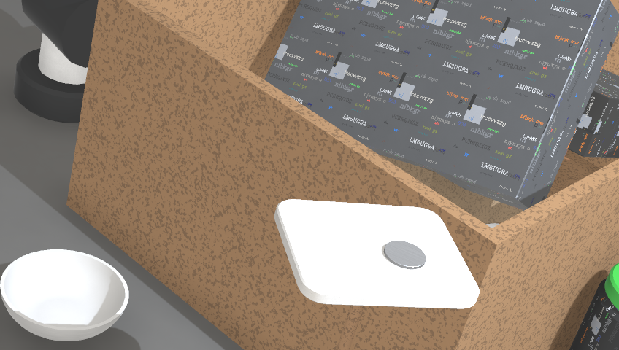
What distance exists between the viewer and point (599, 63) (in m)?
0.998

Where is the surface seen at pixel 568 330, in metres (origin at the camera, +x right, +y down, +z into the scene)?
(0.221, 0.133, 1.006)

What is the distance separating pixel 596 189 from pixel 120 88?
1.280ft

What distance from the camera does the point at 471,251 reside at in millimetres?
776

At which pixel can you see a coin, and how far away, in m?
[404, 254], 0.685 m

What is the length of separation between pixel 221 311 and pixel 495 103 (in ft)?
0.936

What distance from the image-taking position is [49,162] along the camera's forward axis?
1.113m

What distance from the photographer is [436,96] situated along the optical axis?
101.3cm

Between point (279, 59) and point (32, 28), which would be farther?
point (32, 28)

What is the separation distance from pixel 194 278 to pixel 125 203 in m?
0.093

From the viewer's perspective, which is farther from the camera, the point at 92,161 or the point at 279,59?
the point at 279,59

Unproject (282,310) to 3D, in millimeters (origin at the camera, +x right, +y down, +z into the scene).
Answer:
(-21, 105, 912)

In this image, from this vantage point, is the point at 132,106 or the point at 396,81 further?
the point at 396,81

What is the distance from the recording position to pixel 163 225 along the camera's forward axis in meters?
0.980

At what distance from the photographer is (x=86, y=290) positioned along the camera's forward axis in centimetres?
95.7

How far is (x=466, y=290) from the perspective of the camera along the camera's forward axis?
0.673m

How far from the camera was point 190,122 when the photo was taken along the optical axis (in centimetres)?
92.4

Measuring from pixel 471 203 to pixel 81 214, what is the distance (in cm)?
34.9
